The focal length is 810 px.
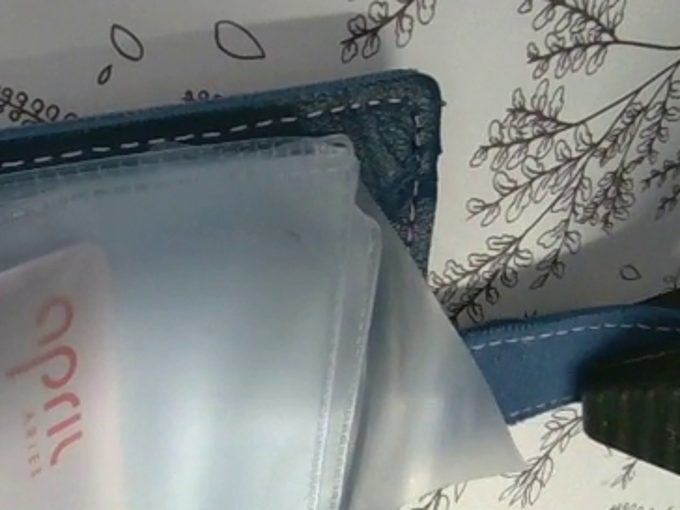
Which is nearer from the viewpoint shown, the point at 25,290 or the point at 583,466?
the point at 25,290

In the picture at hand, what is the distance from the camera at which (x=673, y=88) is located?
0.437 feet

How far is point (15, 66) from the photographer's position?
80 mm

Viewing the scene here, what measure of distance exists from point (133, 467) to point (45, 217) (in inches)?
1.23

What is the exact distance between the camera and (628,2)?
121 mm

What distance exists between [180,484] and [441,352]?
1.54 inches

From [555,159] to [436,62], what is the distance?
0.029 meters

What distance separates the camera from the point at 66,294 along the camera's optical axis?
0.076 m

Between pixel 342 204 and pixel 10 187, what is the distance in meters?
0.037

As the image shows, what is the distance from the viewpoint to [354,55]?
0.331 feet

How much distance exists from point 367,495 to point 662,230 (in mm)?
70

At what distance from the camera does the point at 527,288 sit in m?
0.136

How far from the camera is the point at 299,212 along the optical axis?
91 millimetres

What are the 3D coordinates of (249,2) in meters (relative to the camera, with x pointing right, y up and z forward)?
(-0.010, 0.028, 0.091)

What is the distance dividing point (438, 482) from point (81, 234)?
6.7 cm

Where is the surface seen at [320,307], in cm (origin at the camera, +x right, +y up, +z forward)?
(-0.3, -0.6, 9.7)

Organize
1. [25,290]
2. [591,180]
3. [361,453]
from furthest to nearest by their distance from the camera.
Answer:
[591,180]
[361,453]
[25,290]

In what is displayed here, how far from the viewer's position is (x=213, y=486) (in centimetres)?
9.7

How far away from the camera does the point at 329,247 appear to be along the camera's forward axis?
9.4 cm

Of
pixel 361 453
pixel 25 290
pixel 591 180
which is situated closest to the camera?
pixel 25 290

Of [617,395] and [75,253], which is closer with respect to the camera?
[75,253]

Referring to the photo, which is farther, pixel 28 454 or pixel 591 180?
pixel 591 180

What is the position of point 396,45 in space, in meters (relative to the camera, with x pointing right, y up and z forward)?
(0.006, 0.025, 0.103)
